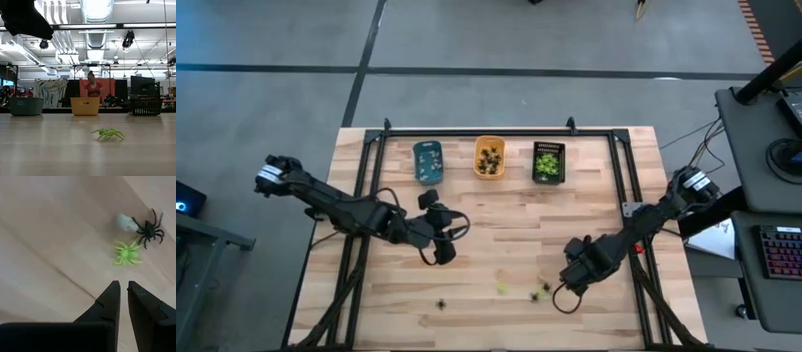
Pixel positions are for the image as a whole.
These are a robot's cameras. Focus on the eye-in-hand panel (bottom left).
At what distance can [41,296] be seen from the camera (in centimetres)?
16.3

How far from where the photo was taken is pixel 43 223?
0.133 m

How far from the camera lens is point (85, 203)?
12.5cm

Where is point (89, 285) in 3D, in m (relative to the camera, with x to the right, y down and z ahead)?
(0.002, 0.021, 0.156)

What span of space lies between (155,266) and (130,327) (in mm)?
80

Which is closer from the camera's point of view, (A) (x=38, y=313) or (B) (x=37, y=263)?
(B) (x=37, y=263)

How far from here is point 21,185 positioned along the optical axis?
122mm

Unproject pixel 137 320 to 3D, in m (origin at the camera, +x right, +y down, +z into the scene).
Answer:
(0.026, 0.029, 0.080)

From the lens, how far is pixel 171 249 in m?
0.138

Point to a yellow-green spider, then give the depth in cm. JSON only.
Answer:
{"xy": [126, 253], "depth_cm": 13.9}

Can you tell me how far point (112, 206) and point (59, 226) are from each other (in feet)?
0.149

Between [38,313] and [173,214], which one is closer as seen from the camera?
[173,214]

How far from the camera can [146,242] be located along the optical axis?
136 millimetres

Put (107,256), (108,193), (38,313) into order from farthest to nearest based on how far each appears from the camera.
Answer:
(38,313), (107,256), (108,193)

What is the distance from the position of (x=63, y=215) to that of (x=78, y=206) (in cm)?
1.4

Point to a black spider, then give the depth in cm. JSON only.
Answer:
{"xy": [149, 229], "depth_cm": 12.9}

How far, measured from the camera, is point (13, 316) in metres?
0.174

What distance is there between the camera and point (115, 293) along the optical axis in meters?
0.083

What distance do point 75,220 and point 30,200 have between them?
0.036 meters
